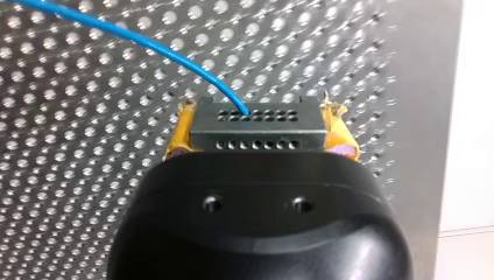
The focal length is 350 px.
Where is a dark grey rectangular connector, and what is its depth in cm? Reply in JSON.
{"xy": [282, 126], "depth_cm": 12.3}
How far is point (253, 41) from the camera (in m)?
0.273
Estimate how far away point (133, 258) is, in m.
0.072
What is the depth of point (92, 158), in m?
0.335
